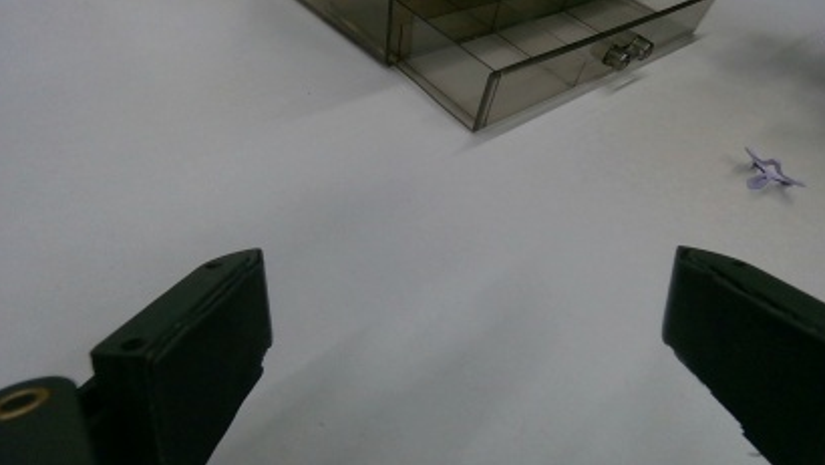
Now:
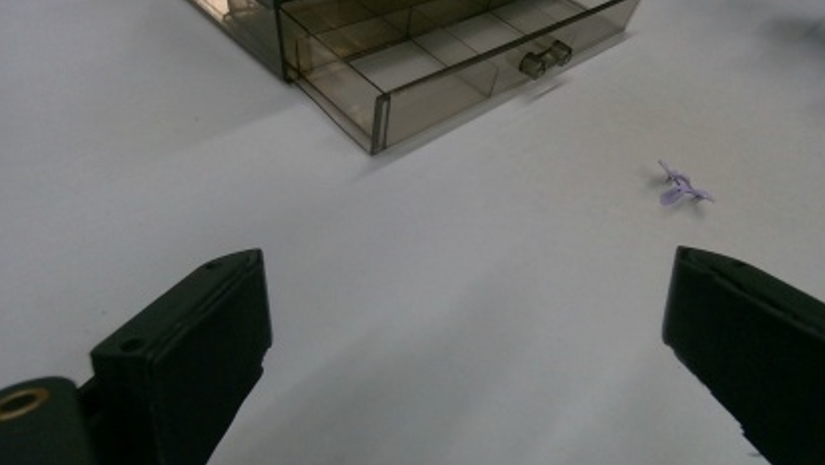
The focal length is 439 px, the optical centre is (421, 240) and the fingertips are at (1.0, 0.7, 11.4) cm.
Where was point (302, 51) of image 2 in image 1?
[405, 35]
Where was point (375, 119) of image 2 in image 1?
[484, 96]
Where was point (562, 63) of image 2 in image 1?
[642, 57]
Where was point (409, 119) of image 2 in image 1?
[507, 100]
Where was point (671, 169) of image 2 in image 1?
[759, 155]
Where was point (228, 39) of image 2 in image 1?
[330, 27]
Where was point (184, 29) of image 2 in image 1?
[289, 19]
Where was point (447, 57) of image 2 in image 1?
[530, 49]
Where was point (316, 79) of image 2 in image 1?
[416, 62]
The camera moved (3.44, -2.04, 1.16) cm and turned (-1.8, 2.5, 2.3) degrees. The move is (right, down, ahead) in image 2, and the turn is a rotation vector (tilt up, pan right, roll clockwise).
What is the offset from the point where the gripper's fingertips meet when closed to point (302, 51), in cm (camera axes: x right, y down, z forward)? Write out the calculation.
Same point in image 1: (405, 35)
Lens distortion: small
Corrected for the turn = (405, 35) rotated by (1.8, -2.5, -2.3) degrees = (377, 19)
Parallax in x = 377 - 302 = 75 px
Pixels from centre = 377 - 421 = -44 px
Depth = (focal length · move right - pixels from centre · move ahead) / parallax = (439 · 3.44 - (-44) · 1.16) / 75 = (1510.16 - (-51.04)) / 75 = 1561.2 / 75 = 20.8 cm
Right of the camera = (x - centre x) · depth / focal length = (302 - 421) · 20.8 / 439 = -5.6 cm
Down from the camera = (y - centre y) · depth / focal length = (51 - 240) · 20.8 / 439 = -9.0 cm
From the fingertips = (right, down, depth) - fingertips = (-5.6, -9.0, 20.8) - (1.0, 0.7, 11.4) = (-6.6, -9.7, 9.4) cm
Would the fingertips close on that exact spot? no
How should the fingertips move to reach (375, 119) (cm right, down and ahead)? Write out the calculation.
Same point in image 1: (484, 96)
Lens distortion: small
Corrected for the turn = (484, 96) rotated by (1.8, -2.5, -2.3) degrees = (459, 79)
Parallax in x = 459 - 375 = 84 px
Pixels from centre = 459 - 421 = 38 px
Depth = (focal length · move right - pixels from centre · move ahead) / parallax = (439 · 3.44 - 38 · 1.16) / 84 = (1510.16 - 44.08) / 84 = 1466.08 / 84 = 17.5 cm
Right of the camera = (x - centre x) · depth / focal length = (375 - 421) · 17.5 / 439 = -1.8 cm
Down from the camera = (y - centre y) · depth / focal length = (119 - 240) · 17.5 / 439 = -4.8 cm
From the fingertips = (right, down, depth) - fingertips = (-1.8, -4.8, 17.5) - (1.0, 0.7, 11.4) = (-2.8, -5.5, 6.1) cm
Would the fingertips close on that exact spot? no
